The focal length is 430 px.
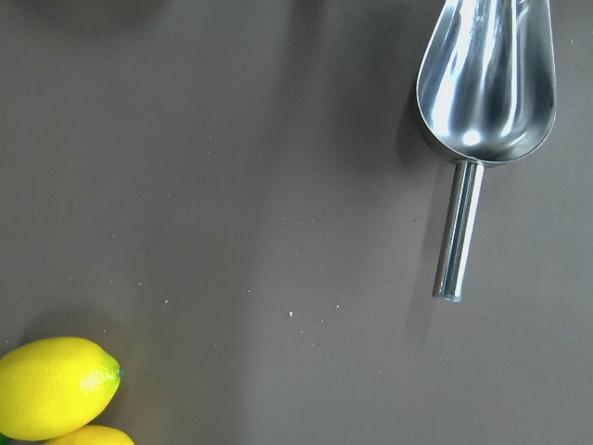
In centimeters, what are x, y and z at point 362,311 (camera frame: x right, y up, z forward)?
(5.1, -7.1, 33.6)

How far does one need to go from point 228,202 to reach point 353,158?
103 mm

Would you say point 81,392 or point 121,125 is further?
point 121,125

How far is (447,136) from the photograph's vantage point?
306 millimetres

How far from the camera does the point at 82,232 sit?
0.33 meters

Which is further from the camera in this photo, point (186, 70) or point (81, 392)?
point (186, 70)

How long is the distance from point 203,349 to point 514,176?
27.8 centimetres

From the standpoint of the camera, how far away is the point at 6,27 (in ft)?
1.07

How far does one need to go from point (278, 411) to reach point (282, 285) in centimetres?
10.0

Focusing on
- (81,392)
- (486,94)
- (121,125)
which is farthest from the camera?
(121,125)

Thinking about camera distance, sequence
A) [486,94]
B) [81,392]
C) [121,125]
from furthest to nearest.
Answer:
1. [121,125]
2. [486,94]
3. [81,392]

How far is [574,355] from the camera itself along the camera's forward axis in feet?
1.11

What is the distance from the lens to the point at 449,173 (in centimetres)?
33.4

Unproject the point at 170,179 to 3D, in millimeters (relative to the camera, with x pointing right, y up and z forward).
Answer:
(-99, 32, 332)

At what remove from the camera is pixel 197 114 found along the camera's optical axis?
13.01 inches

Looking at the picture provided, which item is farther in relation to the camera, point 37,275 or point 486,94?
point 37,275

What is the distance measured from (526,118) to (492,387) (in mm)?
207

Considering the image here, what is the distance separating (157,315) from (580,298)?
0.33m

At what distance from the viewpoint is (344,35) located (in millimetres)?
329

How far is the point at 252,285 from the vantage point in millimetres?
335

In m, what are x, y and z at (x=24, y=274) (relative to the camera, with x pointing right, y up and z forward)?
(-0.214, -0.042, 0.334)

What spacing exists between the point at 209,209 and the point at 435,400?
233 millimetres

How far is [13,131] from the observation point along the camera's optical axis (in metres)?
0.33
